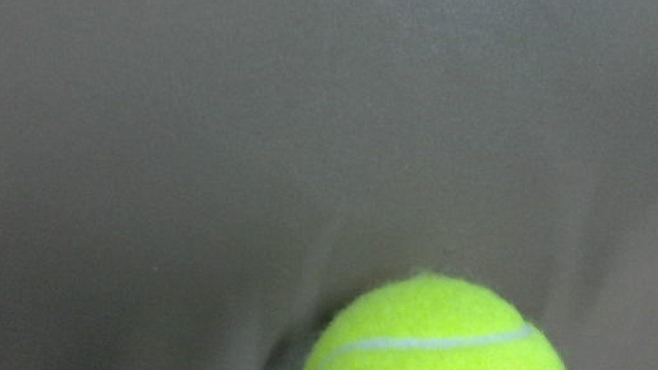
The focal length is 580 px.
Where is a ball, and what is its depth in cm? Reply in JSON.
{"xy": [430, 350], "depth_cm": 12.3}
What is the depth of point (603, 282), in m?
0.187
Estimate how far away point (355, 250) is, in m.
0.175
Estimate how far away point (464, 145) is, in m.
0.178
